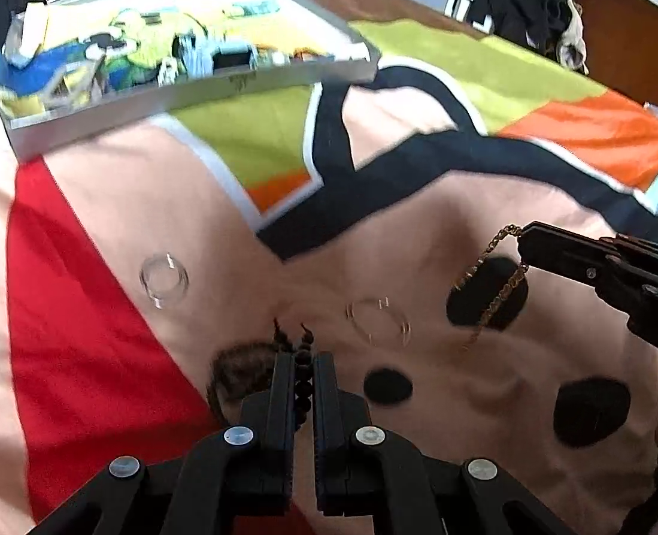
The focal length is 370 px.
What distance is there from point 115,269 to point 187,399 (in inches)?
3.99

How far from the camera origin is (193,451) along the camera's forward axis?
0.070m

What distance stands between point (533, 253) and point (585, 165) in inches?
13.09

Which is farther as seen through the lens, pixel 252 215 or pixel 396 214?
pixel 396 214

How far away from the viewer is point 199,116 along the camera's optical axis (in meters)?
0.249

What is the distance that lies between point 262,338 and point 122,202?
13.5 cm

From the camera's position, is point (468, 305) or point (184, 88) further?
point (468, 305)

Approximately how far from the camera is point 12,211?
179 millimetres

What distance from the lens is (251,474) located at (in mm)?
70

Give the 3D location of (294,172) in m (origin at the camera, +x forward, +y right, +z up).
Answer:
(0.272, -0.026, 0.072)

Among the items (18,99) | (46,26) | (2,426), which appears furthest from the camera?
(46,26)

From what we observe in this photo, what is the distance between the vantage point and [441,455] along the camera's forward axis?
0.554 ft

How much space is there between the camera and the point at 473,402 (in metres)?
0.204

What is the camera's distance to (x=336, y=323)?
22.5 cm

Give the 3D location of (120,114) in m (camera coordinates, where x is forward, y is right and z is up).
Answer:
(0.211, -0.144, 0.108)

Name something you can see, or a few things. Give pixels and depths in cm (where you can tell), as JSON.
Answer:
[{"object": "chain", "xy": [503, 292]}, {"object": "brightly patterned bedspread", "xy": [106, 236], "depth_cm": 21.7}, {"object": "grey tray", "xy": [202, 99], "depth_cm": 24.8}, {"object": "larger thin hoop", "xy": [378, 323]}]

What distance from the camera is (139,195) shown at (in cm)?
22.8

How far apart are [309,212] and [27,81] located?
284 mm
